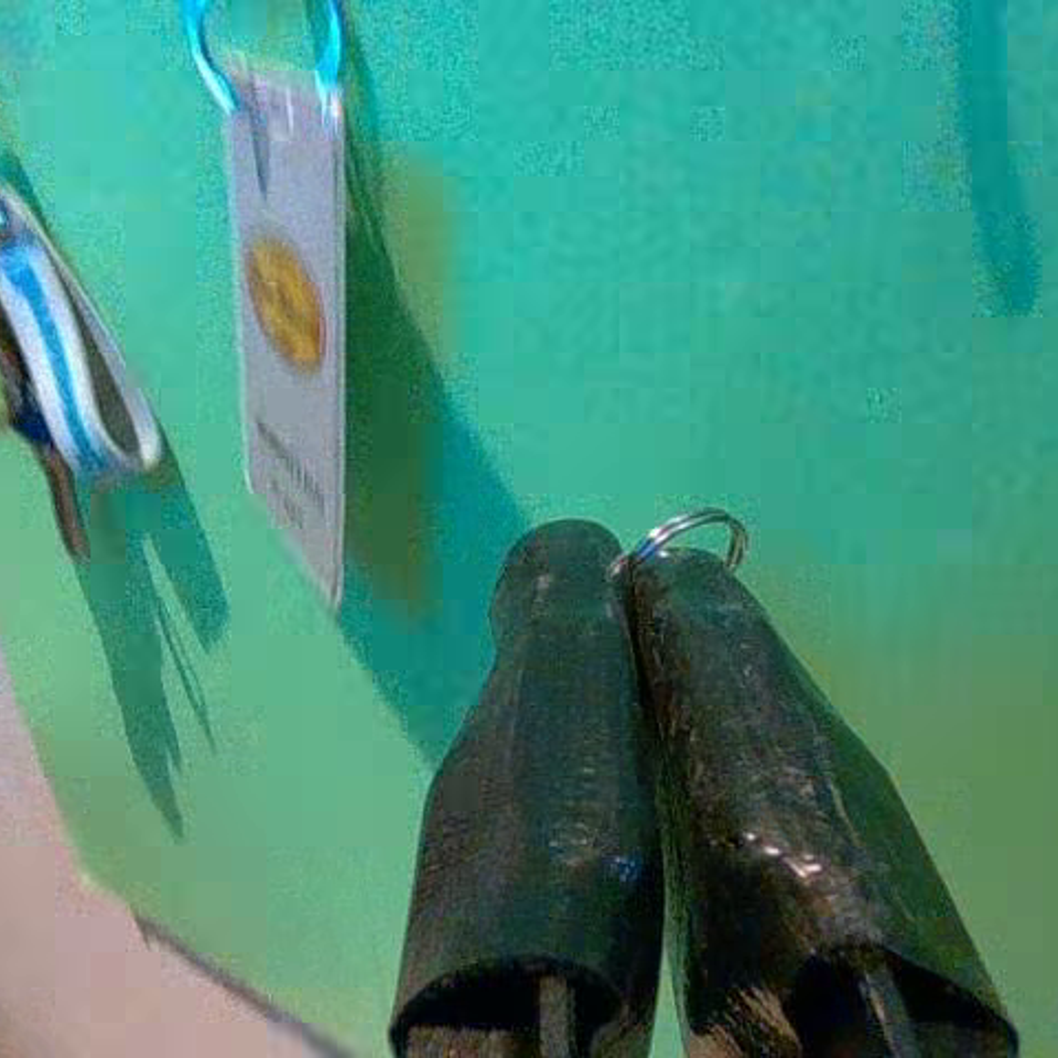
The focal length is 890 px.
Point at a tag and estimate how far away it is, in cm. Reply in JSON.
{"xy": [287, 131], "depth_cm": 12.3}
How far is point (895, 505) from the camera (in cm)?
11.1
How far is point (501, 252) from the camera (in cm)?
12.6
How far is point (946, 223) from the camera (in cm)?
9.5
